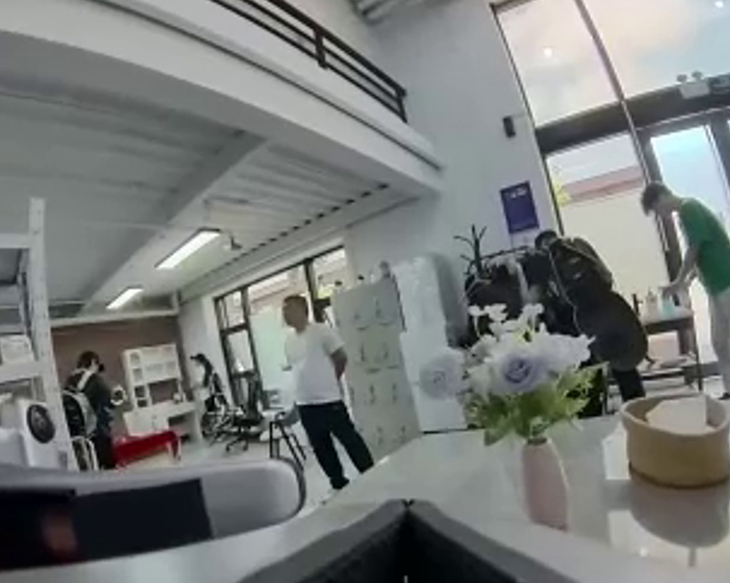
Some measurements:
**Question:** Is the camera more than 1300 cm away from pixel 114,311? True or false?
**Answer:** False.

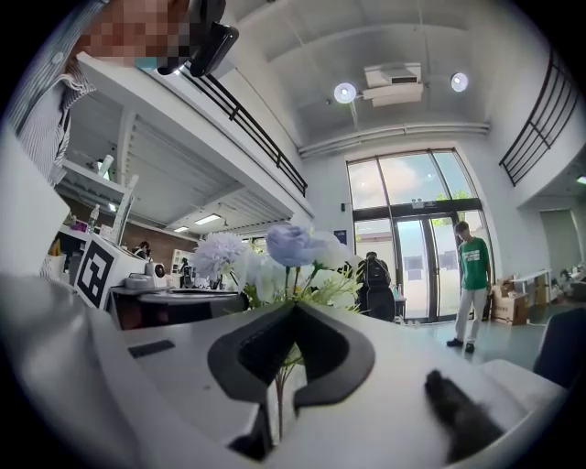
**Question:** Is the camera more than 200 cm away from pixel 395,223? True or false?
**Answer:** True.

